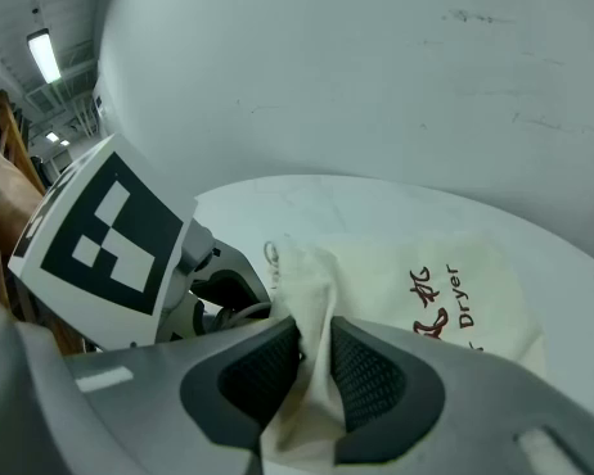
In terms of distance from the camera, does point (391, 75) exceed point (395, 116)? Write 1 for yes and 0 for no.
0
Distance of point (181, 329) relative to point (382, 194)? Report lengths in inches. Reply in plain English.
Taking depth into account, point (382, 194) and point (181, 329) are 14.3 inches apart.
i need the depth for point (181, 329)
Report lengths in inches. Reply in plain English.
From the lens, point (181, 329) is about 4.5 inches away.
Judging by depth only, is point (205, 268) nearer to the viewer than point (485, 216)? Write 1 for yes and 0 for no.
1
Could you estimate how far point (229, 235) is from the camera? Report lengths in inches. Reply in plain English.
From the viewpoint of this photo, point (229, 235) is 14.4 inches away.
